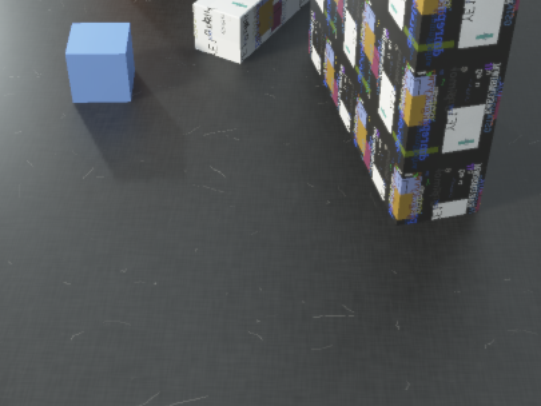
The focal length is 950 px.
Operator: depth of the cube at (100, 62)
Robot: 668 millimeters
Operator: How far off is pixel (458, 186) from whoever took this picture?
Robot: 584 millimeters
Operator: the camera and pixel (402, 10) more than 700 millimeters apart? Answer yes or no.
Robot: no
Operator: Roughly how far is the cube at (100, 62) from pixel (402, 10) in the actual scene?
Robot: 243 millimeters
